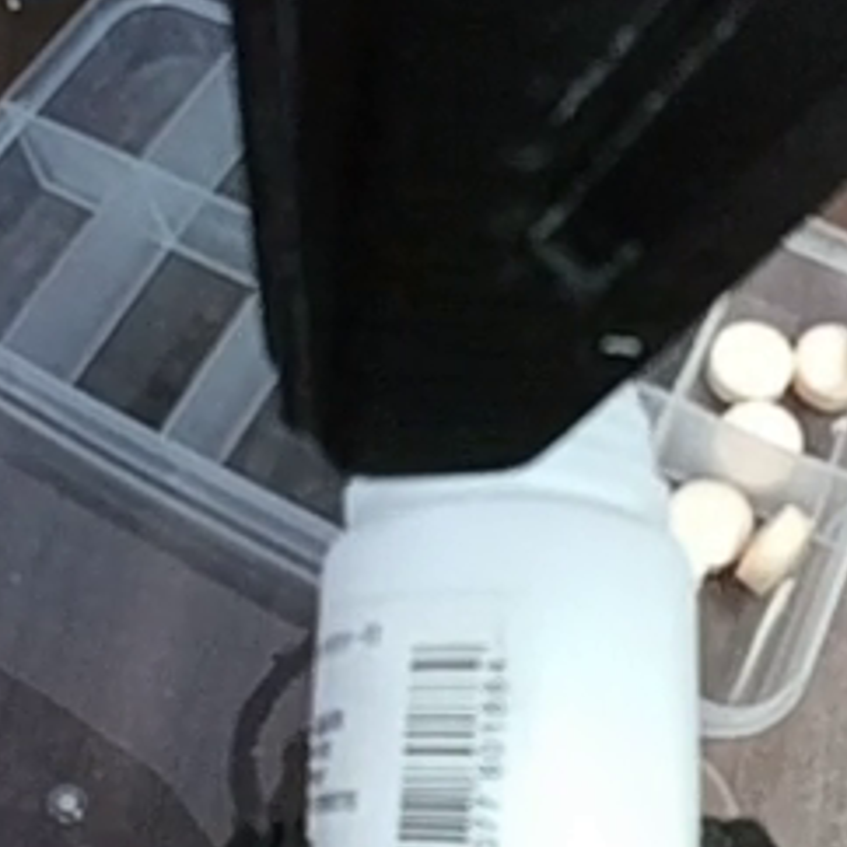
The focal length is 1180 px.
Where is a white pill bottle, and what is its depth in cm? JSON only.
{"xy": [505, 813], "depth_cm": 7.6}
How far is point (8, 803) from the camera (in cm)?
12.4
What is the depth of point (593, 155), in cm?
6.3
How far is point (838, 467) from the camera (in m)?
0.146
